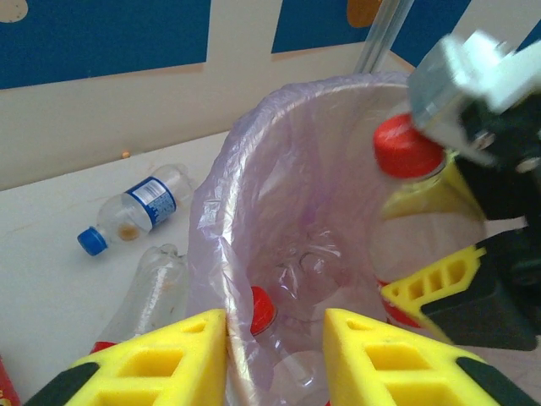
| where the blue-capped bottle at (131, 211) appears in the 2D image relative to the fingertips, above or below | above |
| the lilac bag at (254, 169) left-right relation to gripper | left |
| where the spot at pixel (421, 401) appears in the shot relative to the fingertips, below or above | below |
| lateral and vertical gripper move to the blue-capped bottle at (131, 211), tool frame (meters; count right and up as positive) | (-0.173, -0.112) |
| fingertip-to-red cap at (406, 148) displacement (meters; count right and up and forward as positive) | (+0.057, +0.031, +0.071) |
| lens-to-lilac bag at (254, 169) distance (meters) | 0.156 |
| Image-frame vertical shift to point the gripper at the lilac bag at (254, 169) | up |
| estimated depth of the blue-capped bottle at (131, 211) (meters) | 0.402 |
